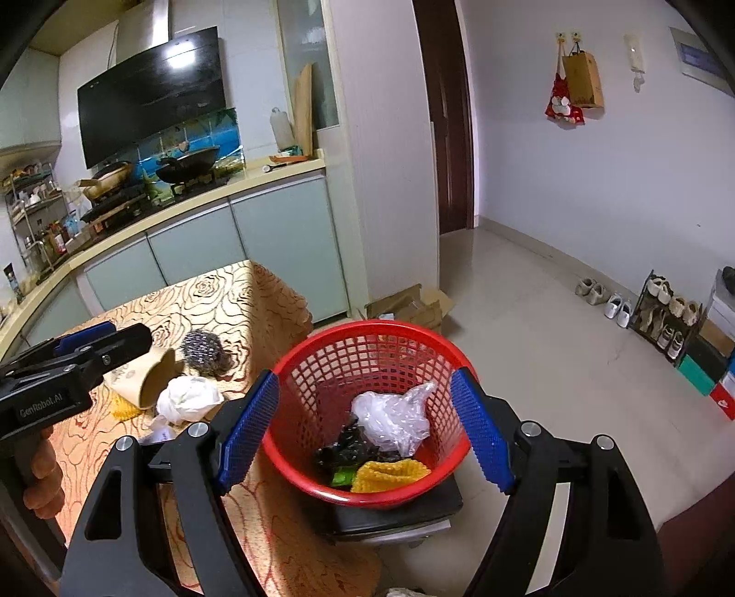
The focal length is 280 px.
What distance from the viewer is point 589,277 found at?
1.388m

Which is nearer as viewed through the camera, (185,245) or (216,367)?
(216,367)

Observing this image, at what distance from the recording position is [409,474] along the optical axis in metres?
0.234

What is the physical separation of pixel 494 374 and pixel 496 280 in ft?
2.399

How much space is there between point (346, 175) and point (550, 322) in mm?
1164

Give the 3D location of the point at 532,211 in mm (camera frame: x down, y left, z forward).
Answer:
(-640, -1190, 1690)

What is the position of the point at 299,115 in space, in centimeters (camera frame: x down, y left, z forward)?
(-78.4, 27.7, 98.1)

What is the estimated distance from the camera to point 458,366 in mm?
266

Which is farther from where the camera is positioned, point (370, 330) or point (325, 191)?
point (325, 191)

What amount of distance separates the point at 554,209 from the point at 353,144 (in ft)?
4.916

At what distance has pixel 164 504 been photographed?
0.146 meters

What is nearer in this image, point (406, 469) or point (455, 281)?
point (406, 469)

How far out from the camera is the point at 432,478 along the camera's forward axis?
0.171 m

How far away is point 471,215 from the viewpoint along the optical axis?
2.186 m

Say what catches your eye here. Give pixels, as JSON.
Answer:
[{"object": "clear plastic bag", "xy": [395, 413]}, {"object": "red mesh basket", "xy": [367, 329]}]

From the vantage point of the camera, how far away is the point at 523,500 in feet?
0.154

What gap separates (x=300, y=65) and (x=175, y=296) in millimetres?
1117

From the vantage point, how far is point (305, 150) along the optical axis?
38.85 inches
